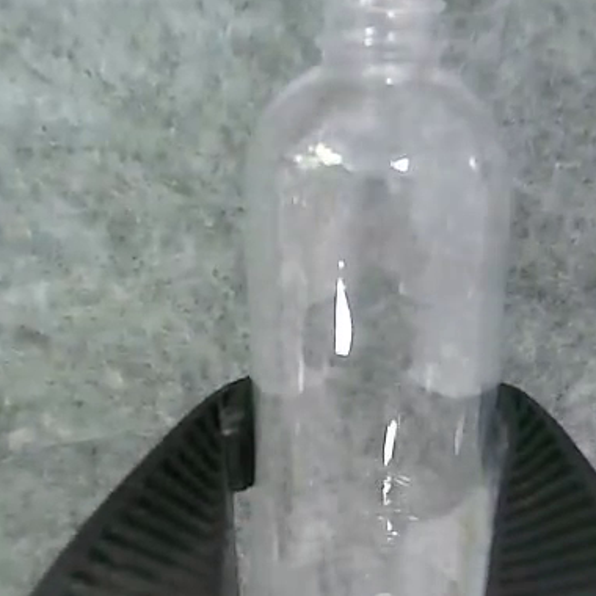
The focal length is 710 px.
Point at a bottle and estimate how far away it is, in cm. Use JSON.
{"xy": [378, 190], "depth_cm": 13.3}
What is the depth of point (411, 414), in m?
0.143
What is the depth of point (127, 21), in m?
0.130
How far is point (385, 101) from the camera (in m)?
0.130
